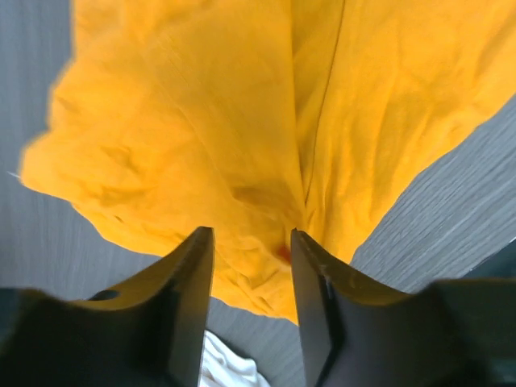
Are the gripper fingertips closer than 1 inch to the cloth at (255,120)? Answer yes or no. no
